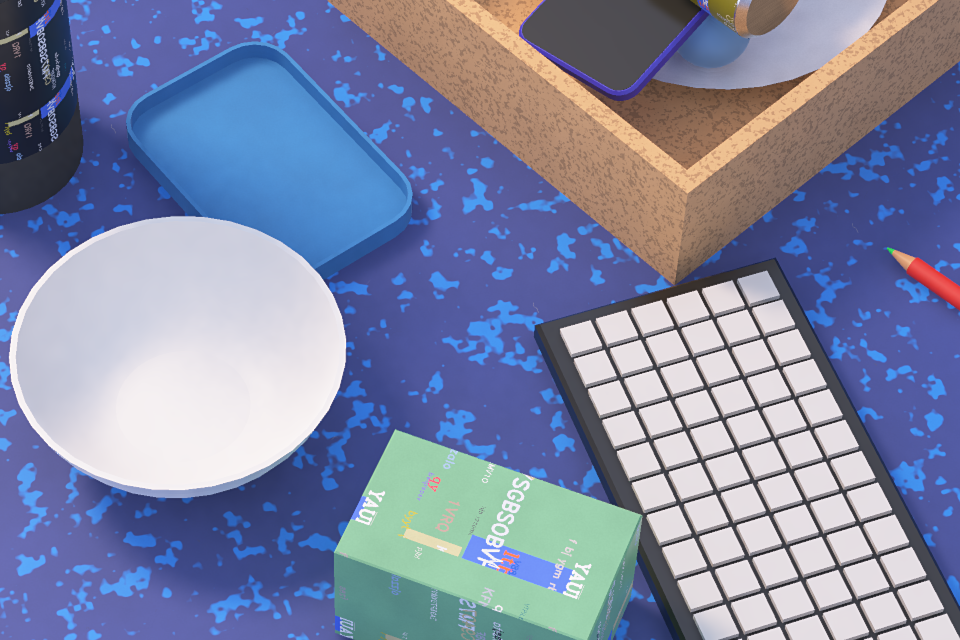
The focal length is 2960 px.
**What's the depth to the box at <479, 554>?**
It's 1.31 m away.

**Let me know the depth of the tray at <270, 156>.**
That's 1.53 m.

**Looking at this photo, what's the depth of the bowl at <177, 355>?**
Around 1.45 m.

**Estimate depth: the spot at pixel <314, 423>.**
It's 1.37 m away.

**depth of the spot at pixel <322, 636>**
Its depth is about 1.37 m.

**Could you estimate how far the spot at pixel <782, 339> is from the camera?**
The spot at pixel <782, 339> sits about 1.45 m away.

**For this image, determine the depth of the spot at pixel <218, 284>.**
Roughly 1.46 m from the viewpoint.

**how far is the spot at pixel <218, 284> from the box at <479, 554> in real life**
0.23 m

